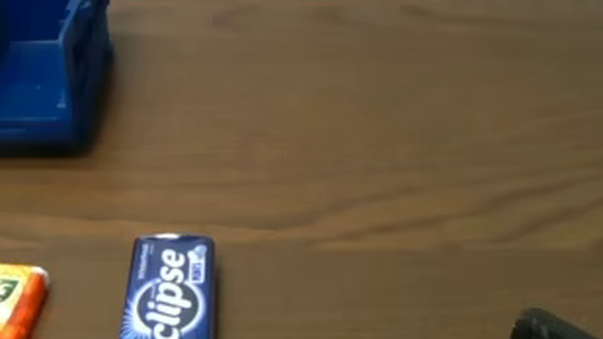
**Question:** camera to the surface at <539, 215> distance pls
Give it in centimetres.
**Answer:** 37cm

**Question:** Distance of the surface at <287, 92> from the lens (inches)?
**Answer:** 18in

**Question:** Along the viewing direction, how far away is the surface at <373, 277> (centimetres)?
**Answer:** 33cm

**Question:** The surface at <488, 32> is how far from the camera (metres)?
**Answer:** 0.53m

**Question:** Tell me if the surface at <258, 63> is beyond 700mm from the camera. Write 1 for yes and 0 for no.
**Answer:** 0

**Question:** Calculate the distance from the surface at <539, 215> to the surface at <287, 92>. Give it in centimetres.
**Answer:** 18cm

